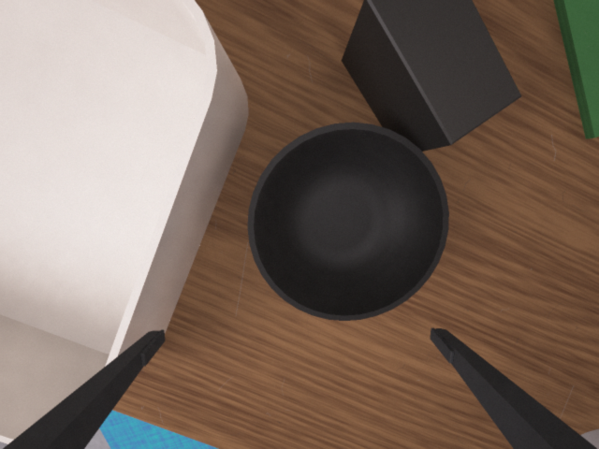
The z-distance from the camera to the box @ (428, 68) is 97 millimetres.
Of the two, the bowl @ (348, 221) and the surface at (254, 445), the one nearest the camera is the bowl @ (348, 221).
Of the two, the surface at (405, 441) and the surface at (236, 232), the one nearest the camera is the surface at (236, 232).
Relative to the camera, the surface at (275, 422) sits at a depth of 185 millimetres.
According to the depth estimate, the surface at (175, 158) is 150 millimetres from the camera.
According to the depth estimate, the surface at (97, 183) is 152 millimetres from the camera.
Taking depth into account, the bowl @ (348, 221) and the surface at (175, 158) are 108 millimetres apart.
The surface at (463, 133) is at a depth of 101 millimetres.
